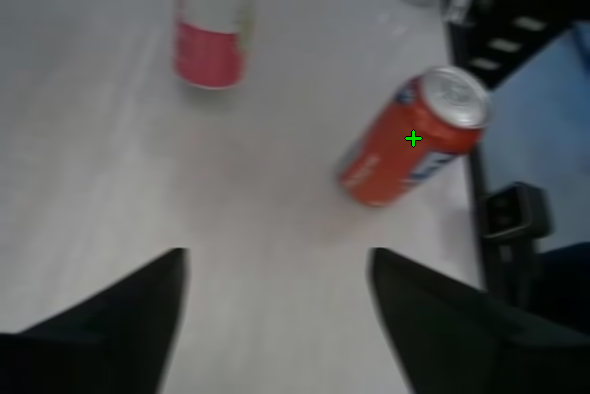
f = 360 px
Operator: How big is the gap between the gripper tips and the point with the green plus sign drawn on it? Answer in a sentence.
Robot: That's about 7.2 inches.
